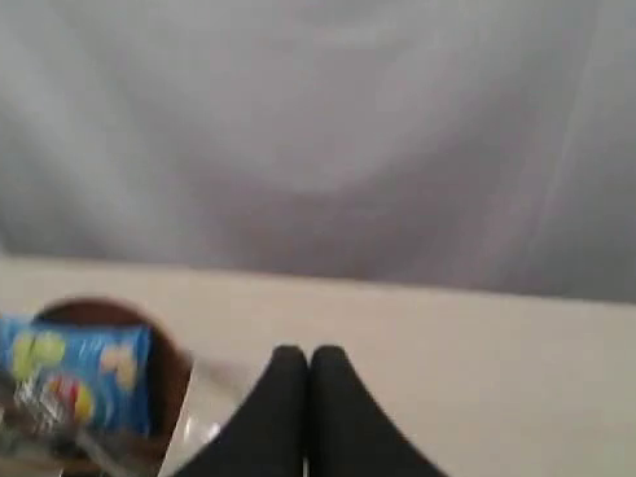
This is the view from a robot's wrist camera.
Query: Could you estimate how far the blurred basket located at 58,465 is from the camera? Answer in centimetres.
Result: approximately 46.1 cm
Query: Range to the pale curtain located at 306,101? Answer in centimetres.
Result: approximately 83.6 cm
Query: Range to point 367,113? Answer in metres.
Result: approximately 0.837 m
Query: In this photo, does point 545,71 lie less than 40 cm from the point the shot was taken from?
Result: nope
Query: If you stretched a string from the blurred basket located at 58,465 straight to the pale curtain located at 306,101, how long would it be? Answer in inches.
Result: approximately 21.2 in
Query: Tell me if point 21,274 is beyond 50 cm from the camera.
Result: yep
